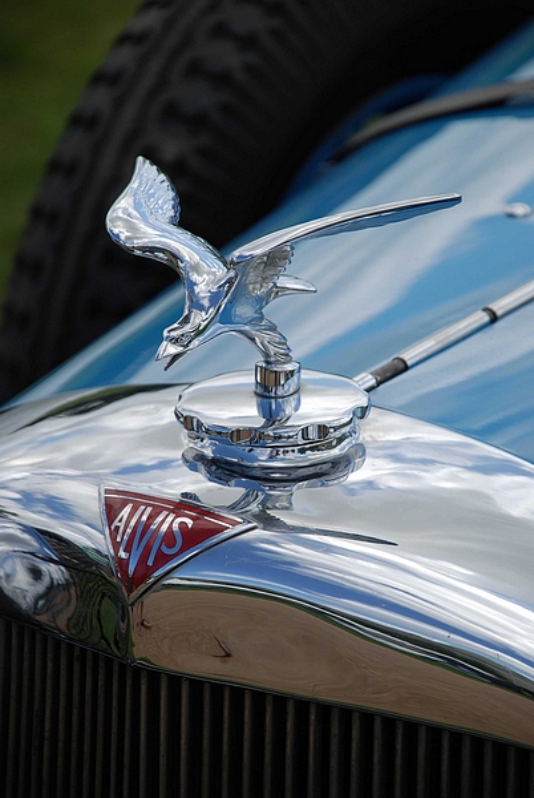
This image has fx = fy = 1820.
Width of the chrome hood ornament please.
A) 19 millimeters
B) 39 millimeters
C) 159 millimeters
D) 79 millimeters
C) 159 millimeters
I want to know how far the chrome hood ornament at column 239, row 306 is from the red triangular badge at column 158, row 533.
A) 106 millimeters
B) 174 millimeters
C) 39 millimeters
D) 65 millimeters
A) 106 millimeters
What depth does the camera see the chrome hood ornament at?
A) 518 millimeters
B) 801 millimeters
B) 801 millimeters
